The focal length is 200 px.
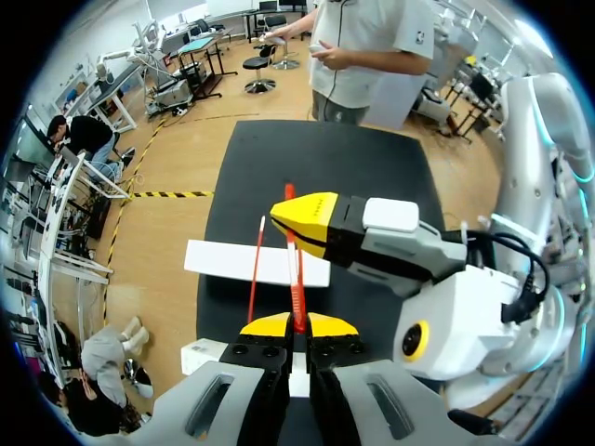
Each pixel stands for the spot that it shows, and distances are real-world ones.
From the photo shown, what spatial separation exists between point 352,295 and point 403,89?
1659 millimetres

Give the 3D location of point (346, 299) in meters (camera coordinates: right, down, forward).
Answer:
(0.102, 0.162, 0.429)

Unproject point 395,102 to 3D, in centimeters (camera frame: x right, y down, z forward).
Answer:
(82.0, -111.7, 132.3)

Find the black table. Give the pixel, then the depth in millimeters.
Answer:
[372,167], 549 millimeters

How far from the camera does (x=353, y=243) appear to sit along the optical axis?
117 mm

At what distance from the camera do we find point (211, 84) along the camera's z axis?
5.996 ft

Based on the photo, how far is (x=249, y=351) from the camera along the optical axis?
0.07m

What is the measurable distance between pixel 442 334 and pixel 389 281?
0.07 m

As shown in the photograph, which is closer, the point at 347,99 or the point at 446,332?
the point at 446,332

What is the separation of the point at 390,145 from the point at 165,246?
1522 millimetres

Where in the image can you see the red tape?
(297, 297)

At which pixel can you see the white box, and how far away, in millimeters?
(222, 259), 338 millimeters

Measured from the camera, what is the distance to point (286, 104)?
1717 millimetres

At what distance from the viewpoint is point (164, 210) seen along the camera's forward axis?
1.31 meters

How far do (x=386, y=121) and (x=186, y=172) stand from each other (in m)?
1.90

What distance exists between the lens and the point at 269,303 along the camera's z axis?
1.378 ft

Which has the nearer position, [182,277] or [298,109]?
[182,277]

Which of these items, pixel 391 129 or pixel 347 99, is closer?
pixel 347 99

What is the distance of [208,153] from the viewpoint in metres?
1.49

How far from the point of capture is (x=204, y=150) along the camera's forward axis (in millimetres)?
1500
